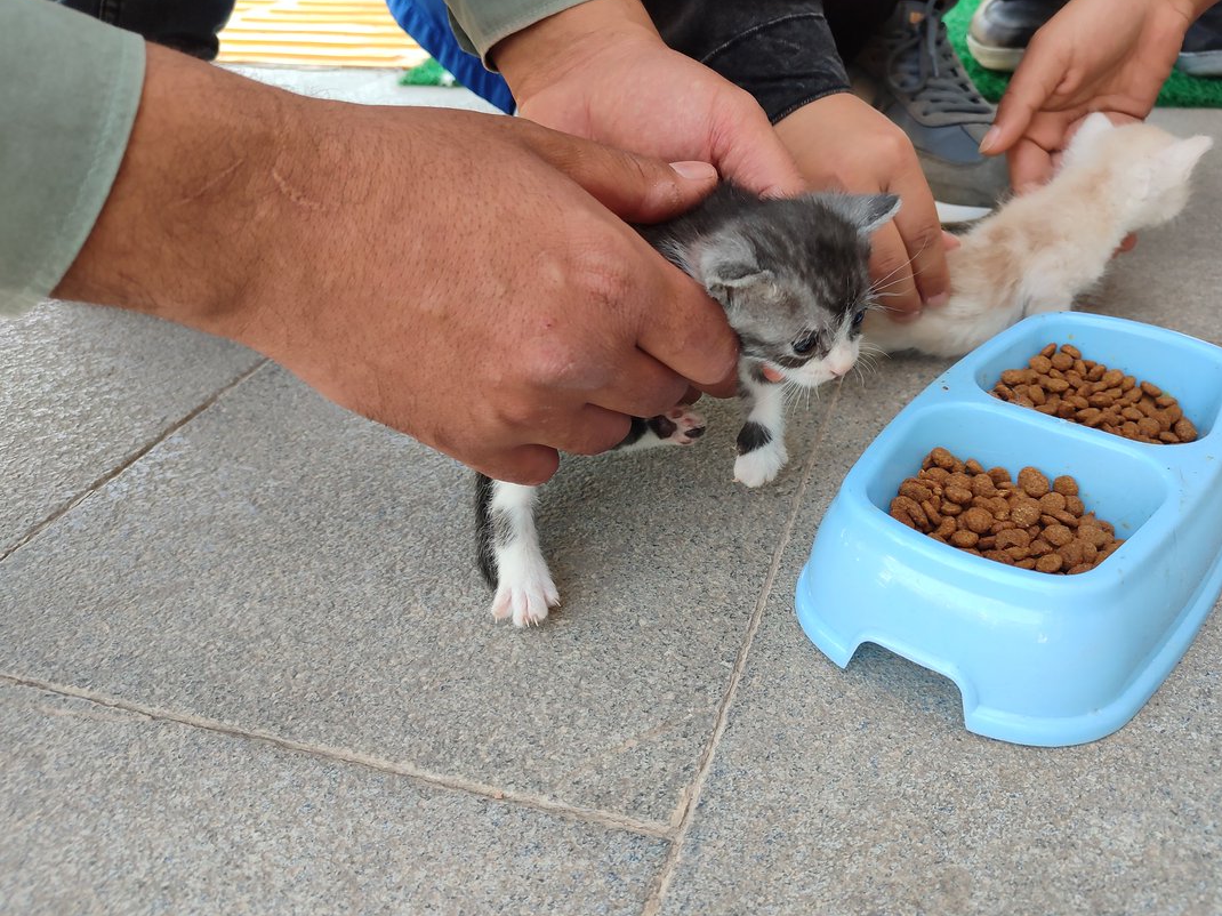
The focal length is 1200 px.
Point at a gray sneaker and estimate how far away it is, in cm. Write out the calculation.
Pixel: (933, 102)
Endpoints: (898, 6), (978, 217)
Size in pixels = sqrt((978 - 898)^2 + (217 - 6)^2) = 226 px
Actual size: about 16.4 cm
Distance = focal length * actual size / size in pixels = 1200 * 16.4 / 226 = 87.1 cm
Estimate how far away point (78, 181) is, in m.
0.400
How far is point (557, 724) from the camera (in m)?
0.505
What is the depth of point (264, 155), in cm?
41.9
